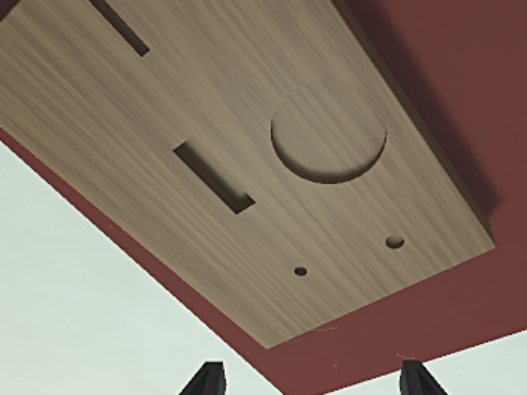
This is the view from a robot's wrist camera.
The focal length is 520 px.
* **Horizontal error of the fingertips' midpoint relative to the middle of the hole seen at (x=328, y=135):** 0.012 m
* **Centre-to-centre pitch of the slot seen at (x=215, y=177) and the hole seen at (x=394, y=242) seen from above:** 0.092 m
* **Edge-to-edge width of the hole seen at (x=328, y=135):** 0.050 m
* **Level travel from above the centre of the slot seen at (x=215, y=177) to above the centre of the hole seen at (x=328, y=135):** 0.056 m
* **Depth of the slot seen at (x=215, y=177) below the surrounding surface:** 0.008 m
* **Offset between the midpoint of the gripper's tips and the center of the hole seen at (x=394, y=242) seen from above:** 0.057 m
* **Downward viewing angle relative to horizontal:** 54°
